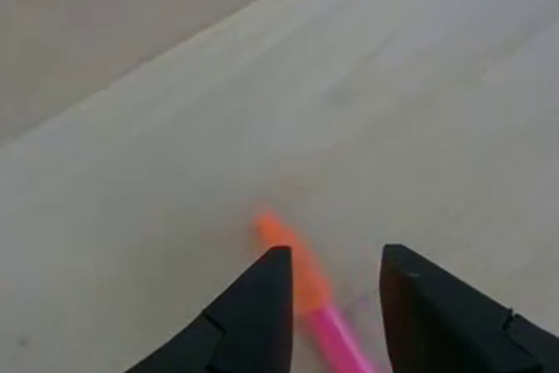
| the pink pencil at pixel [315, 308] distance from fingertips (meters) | 0.019 |
